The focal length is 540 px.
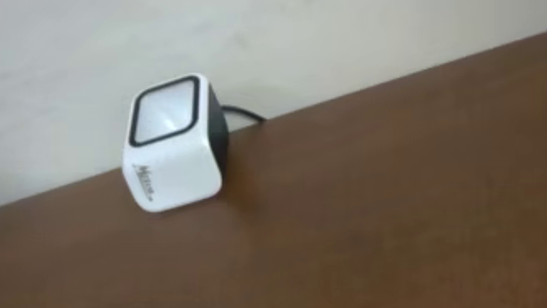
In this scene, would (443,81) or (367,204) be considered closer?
(367,204)

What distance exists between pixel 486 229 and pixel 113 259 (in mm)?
325

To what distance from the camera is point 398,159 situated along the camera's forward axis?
0.465m

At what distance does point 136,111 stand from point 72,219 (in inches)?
5.56

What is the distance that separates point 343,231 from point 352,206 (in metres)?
0.030

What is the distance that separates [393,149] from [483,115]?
0.291 feet

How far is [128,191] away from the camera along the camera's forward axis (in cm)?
61.6

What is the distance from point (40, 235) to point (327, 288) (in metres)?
0.366

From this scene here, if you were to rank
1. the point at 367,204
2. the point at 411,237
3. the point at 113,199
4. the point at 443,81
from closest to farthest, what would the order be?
the point at 411,237 → the point at 367,204 → the point at 443,81 → the point at 113,199

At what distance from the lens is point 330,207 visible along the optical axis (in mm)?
441

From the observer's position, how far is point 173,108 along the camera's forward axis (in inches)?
21.78

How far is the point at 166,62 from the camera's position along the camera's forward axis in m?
0.620

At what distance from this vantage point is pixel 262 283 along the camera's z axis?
393mm

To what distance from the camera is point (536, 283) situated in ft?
0.978

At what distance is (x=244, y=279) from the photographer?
1.326ft

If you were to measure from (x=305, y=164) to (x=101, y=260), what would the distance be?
20.5 centimetres

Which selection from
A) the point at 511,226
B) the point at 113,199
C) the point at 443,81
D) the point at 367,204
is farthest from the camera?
the point at 113,199

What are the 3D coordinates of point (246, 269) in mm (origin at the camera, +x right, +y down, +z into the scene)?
(-20, 87, 413)

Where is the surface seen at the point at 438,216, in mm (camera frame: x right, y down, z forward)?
(120, 45, 382)

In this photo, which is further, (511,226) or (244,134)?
(244,134)

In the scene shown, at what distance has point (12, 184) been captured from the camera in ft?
2.314

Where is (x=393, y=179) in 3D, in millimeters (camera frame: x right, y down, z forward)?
(101, 22, 443)
